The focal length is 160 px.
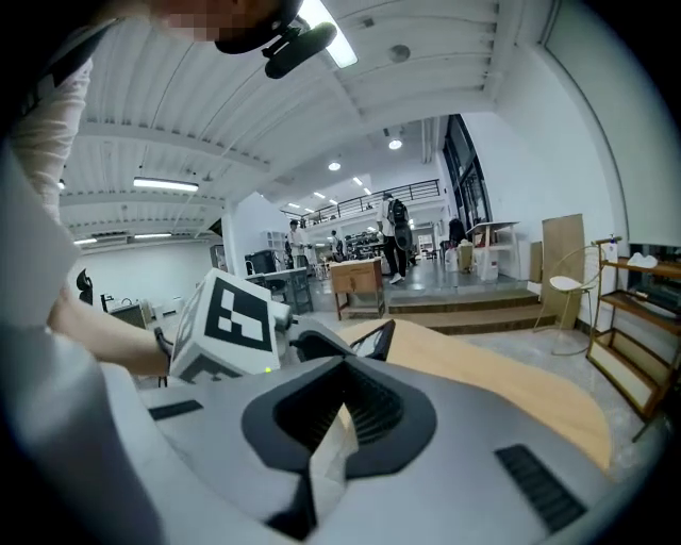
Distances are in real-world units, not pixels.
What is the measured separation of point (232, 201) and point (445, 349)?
15.315 ft

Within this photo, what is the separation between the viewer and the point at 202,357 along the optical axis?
0.075 metres

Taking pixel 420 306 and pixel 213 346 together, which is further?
pixel 420 306

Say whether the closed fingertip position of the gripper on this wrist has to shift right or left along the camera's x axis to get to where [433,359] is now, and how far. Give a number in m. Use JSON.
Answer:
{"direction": "right", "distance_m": 0.311}

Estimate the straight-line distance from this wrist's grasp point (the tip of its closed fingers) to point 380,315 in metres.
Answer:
2.003

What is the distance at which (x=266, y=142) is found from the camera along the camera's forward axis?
197.2 cm

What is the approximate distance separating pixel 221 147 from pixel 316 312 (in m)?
3.081

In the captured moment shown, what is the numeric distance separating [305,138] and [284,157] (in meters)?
0.514

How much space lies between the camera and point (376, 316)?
6.787ft

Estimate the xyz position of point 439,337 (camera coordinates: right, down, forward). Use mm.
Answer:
(393, 254, 576)

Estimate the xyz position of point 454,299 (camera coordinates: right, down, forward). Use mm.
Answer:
(1264, 273, 1610)

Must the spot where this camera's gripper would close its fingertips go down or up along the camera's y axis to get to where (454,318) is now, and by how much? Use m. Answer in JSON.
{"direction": "down", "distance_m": 0.366}

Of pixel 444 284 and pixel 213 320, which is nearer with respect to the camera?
pixel 213 320

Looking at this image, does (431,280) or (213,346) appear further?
(431,280)

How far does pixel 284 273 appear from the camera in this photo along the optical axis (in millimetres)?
2427

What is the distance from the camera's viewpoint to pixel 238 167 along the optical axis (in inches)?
92.98

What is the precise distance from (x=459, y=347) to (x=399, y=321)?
33.4 centimetres

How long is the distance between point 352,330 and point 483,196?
14.605 ft

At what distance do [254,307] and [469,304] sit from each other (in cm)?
192.5

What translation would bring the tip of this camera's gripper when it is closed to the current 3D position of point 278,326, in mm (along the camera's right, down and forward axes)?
(-57, -3, 41)

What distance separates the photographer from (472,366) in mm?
375

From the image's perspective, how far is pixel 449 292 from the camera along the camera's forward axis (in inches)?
70.26

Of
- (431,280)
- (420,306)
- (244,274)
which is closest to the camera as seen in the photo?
(420,306)

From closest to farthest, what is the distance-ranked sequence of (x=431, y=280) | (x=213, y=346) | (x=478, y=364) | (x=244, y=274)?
(x=213, y=346), (x=478, y=364), (x=431, y=280), (x=244, y=274)

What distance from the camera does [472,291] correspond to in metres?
1.654

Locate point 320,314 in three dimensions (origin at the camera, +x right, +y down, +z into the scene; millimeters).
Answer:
(-362, 622, 2511)

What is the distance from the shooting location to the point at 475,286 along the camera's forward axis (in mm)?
1652
